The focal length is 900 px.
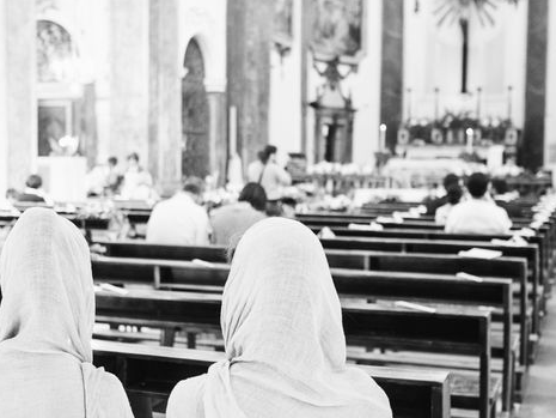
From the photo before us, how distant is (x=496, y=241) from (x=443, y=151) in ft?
52.4

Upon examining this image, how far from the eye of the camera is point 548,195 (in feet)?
58.2

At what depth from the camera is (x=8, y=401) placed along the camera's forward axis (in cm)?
197

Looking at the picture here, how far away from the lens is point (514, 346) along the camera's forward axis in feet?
17.4

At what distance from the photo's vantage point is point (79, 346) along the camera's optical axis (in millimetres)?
2054

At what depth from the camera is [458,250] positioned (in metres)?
6.51

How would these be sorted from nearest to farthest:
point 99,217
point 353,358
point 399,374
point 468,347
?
point 399,374 < point 468,347 < point 353,358 < point 99,217

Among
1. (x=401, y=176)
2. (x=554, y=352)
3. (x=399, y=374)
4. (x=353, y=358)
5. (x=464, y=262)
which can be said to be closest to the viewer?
(x=399, y=374)

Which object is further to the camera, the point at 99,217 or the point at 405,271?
the point at 99,217

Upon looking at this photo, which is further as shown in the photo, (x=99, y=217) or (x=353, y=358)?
(x=99, y=217)

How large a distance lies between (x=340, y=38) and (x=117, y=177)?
11.2 m

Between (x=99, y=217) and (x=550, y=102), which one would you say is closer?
(x=99, y=217)

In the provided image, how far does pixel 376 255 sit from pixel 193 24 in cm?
1192

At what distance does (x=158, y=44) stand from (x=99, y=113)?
2.35m

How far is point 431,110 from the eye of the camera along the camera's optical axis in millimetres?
24874

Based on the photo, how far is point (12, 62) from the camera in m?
12.2

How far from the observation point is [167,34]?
1538 centimetres

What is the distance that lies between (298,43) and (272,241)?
2000 centimetres

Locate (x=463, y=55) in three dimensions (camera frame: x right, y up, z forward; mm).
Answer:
(4984, 4118, 24478)

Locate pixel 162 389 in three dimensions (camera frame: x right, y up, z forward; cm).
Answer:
(-38, -59, 290)

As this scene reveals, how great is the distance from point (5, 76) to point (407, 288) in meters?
8.56

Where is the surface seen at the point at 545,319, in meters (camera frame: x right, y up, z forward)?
(2.44, -1.00, 8.27)

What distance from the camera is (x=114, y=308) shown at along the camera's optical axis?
4363 millimetres
